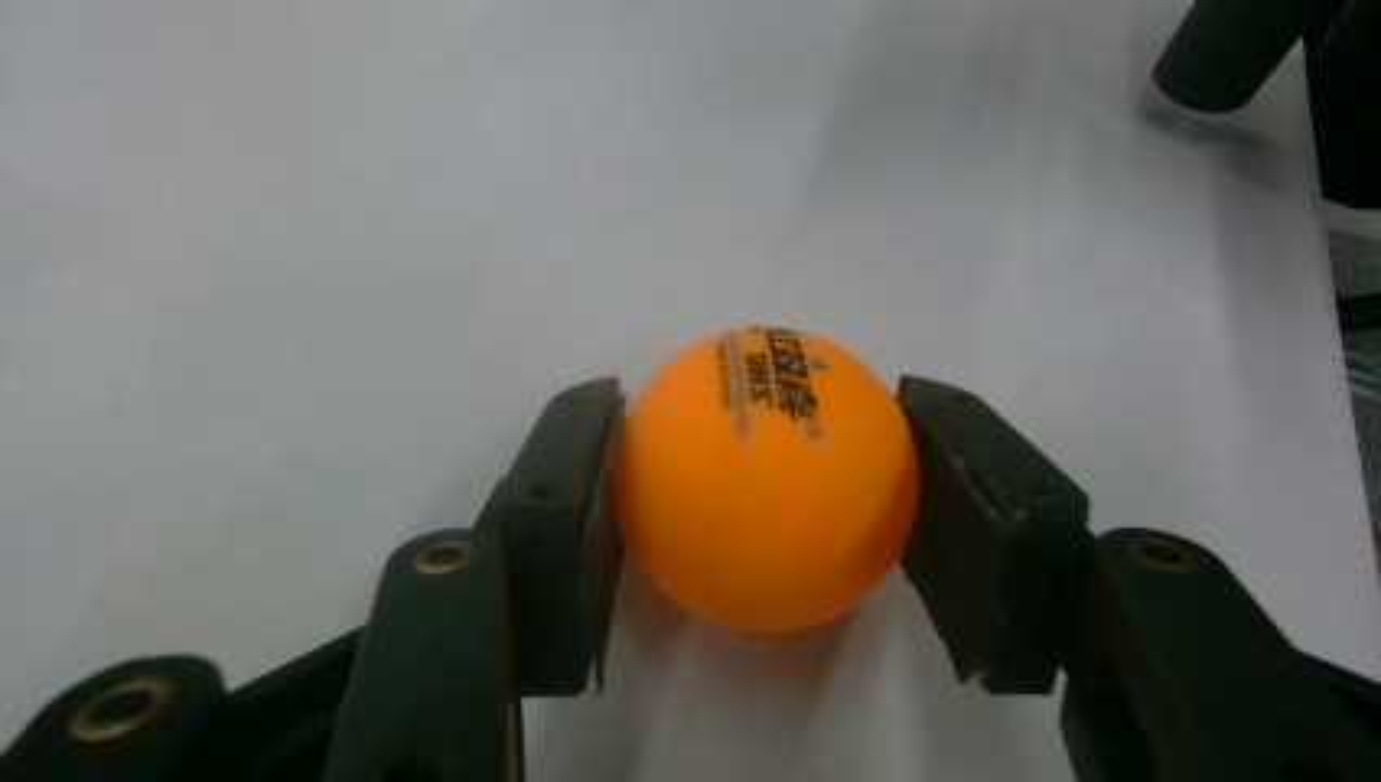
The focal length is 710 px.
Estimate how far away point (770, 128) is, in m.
0.17
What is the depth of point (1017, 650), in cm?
7.0
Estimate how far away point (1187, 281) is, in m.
0.16
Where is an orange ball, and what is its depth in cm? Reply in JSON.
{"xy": [770, 467], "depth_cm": 6.7}
